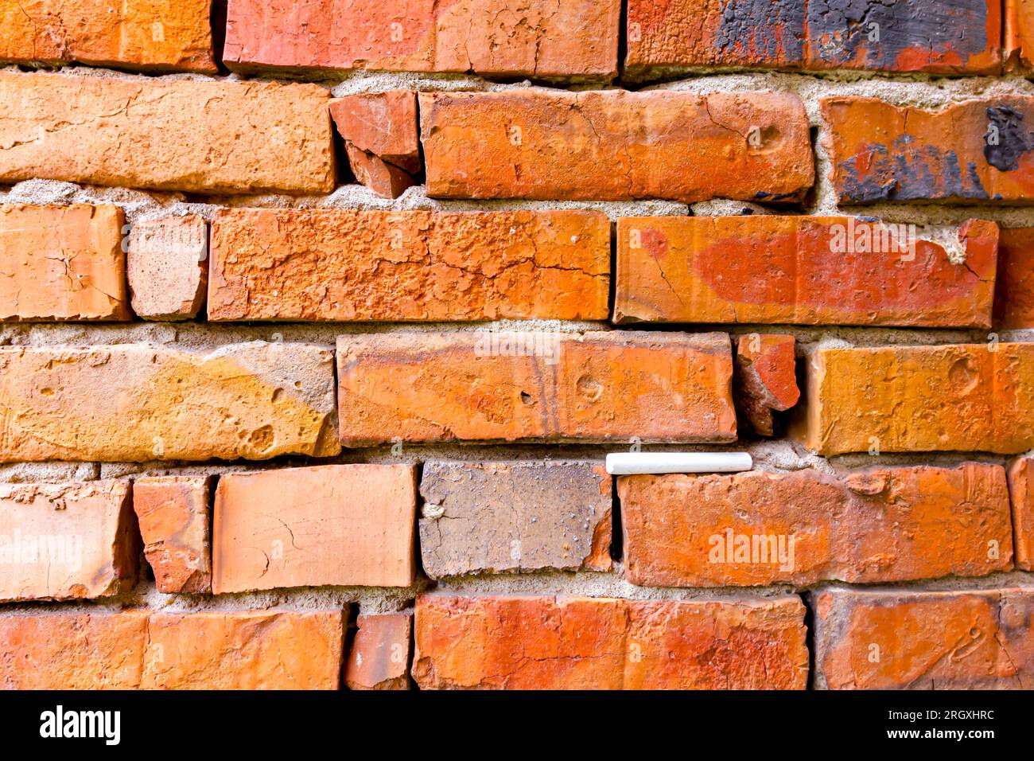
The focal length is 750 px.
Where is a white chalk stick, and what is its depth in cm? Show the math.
Pixel: (678, 462)
Endpoints: (607, 463), (753, 461)
Size in the image = sqrt((753 - 607)^2 + (463 - 461)^2) = 146 px
Physical size ≈ 8.6 cm
Distance = focal length * physical size / size in the image = 750 * 8.6 / 146 = 44.2 cm
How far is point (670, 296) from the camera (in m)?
0.443
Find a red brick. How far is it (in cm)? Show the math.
Pixel: (536, 385)
Endpoints: (340, 385), (728, 385)
Size in the image = 728 - 340 = 388 px
Physical size ≈ 22.9 cm
Distance = focal length * physical size / size in the image = 750 * 22.9 / 388 = 44.3 cm
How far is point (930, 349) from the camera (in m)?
0.442
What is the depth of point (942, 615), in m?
0.446
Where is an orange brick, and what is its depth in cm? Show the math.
Pixel: (410, 265)
Endpoints: (211, 265), (608, 265)
Size in the image = 608 - 211 = 397 px
Physical size ≈ 23.5 cm
Distance = focal length * physical size / size in the image = 750 * 23.5 / 397 = 44.4 cm
